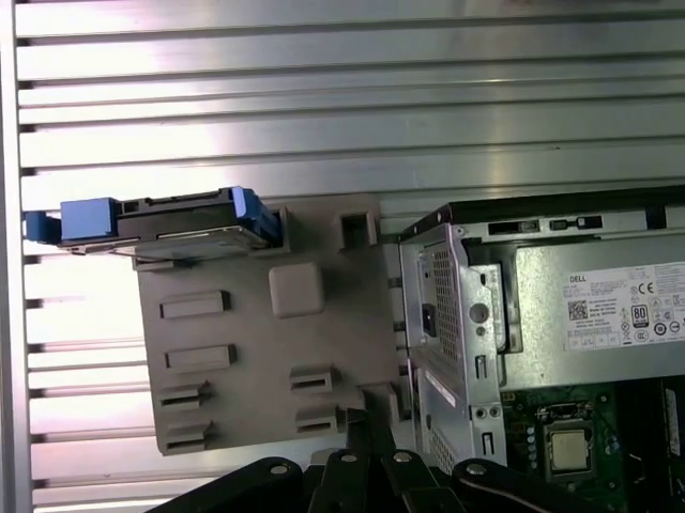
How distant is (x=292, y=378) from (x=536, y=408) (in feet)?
0.690

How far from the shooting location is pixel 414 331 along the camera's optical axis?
1.212 ft

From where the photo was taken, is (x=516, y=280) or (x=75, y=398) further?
(x=75, y=398)

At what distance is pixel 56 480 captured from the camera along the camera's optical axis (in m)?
0.370

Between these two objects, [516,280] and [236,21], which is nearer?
[516,280]

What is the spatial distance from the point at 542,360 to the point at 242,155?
0.968 ft

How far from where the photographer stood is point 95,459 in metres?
0.371

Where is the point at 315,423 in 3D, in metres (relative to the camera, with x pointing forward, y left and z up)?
(0.350, 0.023, -0.135)

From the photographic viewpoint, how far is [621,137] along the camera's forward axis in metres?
0.393

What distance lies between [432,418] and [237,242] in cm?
18.2

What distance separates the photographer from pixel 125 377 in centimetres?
37.4

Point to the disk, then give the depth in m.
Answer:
(172, 223), 0.225 m

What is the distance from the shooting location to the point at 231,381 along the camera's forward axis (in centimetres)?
36.8

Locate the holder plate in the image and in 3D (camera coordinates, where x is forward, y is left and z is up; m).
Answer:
(269, 354), at (0.370, 0.065, -0.081)

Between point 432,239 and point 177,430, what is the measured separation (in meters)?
0.266

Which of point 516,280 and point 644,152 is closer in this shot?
point 516,280

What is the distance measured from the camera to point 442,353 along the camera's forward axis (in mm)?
310

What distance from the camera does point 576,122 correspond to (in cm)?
39.3

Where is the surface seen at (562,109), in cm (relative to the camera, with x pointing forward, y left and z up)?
(39.3, -20.6, 14.3)
